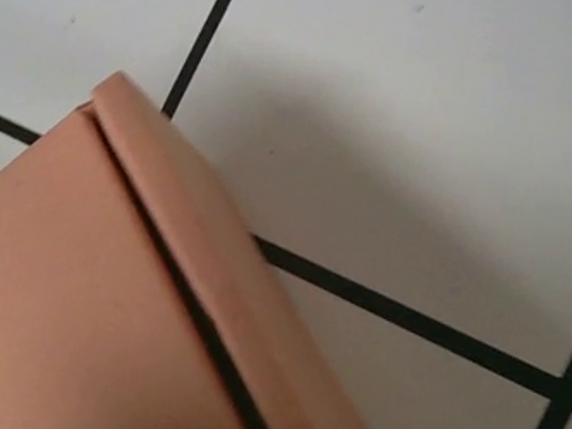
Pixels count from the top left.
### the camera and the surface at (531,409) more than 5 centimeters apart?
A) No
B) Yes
B

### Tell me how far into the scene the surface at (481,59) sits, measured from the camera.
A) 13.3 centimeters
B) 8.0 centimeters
A

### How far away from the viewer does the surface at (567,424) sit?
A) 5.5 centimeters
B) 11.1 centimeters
B

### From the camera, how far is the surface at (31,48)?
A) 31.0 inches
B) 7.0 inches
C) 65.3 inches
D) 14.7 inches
B

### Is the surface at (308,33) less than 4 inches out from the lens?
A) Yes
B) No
B

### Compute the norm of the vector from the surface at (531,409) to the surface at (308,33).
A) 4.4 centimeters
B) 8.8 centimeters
B

